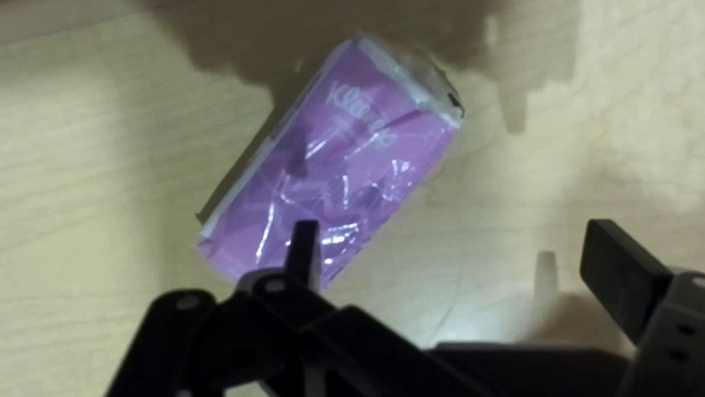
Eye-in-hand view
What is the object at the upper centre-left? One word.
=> Packet
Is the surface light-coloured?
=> Yes, it's pale wood.
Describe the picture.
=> A shiny purple packet lies on a pale wooden surface, with black gripper fingers at the bottom and right.
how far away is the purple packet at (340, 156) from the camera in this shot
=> 19 cm
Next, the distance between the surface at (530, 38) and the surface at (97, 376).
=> 25 cm
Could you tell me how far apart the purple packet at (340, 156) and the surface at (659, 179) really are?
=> 14 cm
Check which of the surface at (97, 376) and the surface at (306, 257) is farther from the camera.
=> the surface at (97, 376)
